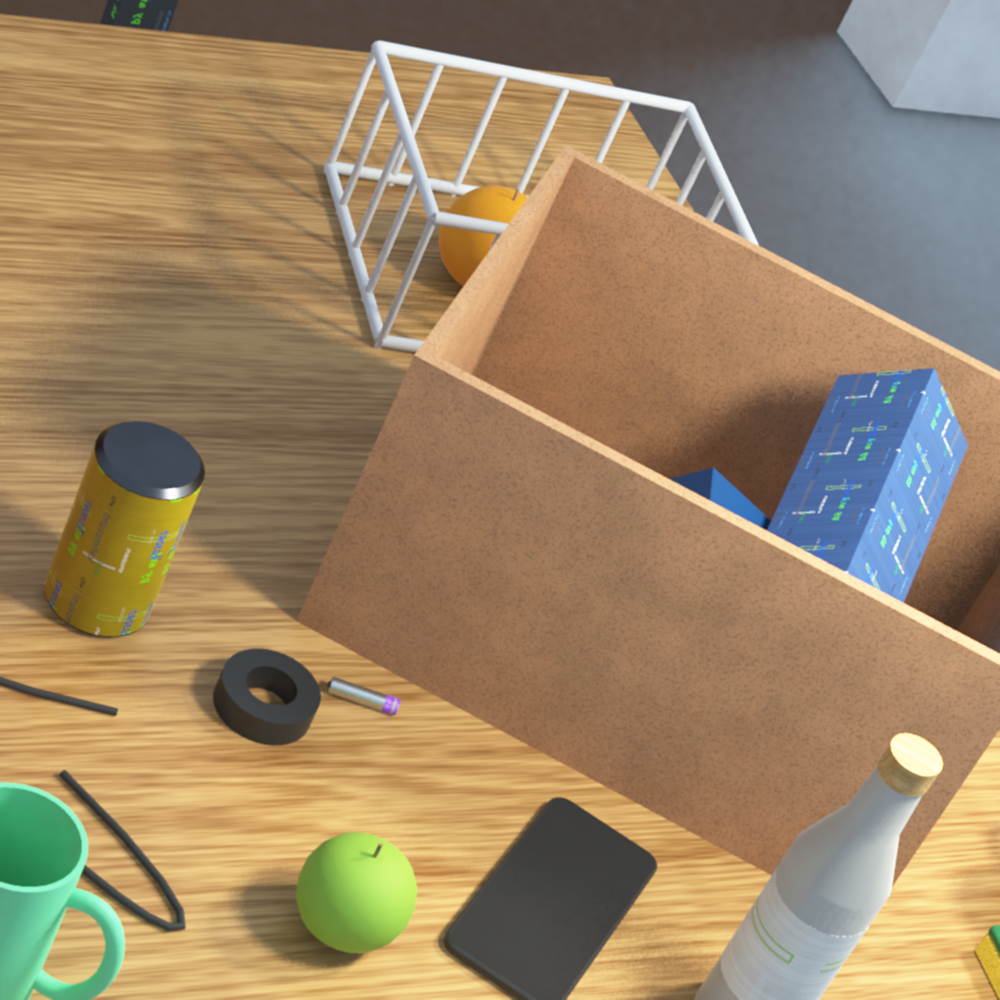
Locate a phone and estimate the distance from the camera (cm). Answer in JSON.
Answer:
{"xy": [551, 903], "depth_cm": 161.3}

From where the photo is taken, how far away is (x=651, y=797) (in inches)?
67.34

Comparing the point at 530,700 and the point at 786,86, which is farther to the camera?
the point at 786,86

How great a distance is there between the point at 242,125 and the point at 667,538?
67.5cm

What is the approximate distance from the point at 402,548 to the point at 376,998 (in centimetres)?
28.8

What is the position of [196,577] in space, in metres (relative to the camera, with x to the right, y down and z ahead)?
(-0.189, 0.048, 1.724)

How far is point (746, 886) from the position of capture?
169.6 cm

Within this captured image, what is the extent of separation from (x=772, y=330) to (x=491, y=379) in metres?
0.211

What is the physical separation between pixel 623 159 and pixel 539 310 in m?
0.437

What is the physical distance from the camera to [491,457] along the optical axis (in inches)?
63.66

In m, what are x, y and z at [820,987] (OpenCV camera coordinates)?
(0.180, 0.274, 1.554)

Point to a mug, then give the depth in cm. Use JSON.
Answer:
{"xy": [37, 913], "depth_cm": 135.1}

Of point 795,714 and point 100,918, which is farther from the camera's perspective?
point 795,714

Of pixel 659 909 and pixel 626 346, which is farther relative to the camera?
pixel 626 346

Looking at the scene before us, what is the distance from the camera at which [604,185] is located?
1834mm

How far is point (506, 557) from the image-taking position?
5.416ft

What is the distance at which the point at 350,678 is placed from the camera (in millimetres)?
1706

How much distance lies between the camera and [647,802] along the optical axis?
5.622ft

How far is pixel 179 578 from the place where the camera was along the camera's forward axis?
1718 mm
